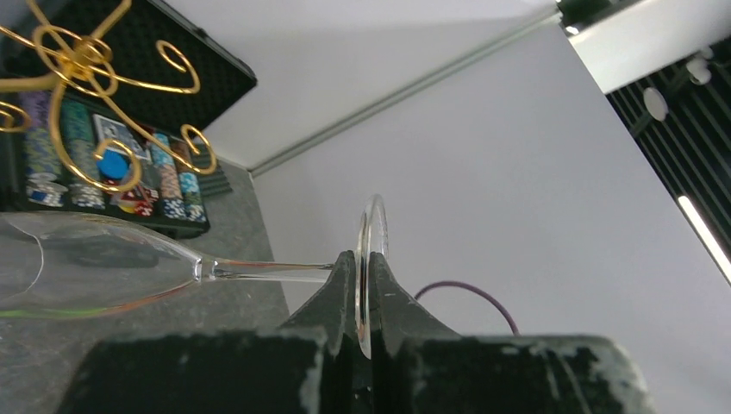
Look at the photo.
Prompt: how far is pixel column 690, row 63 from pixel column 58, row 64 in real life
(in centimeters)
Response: 265.0 cm

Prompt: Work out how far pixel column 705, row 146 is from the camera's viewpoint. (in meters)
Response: 2.310 m

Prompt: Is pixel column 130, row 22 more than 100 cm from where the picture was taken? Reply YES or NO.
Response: NO

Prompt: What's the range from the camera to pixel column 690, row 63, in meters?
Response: 1.963 m

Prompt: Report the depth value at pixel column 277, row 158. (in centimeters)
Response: 111.8 cm

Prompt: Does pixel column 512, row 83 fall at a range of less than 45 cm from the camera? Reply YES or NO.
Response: NO

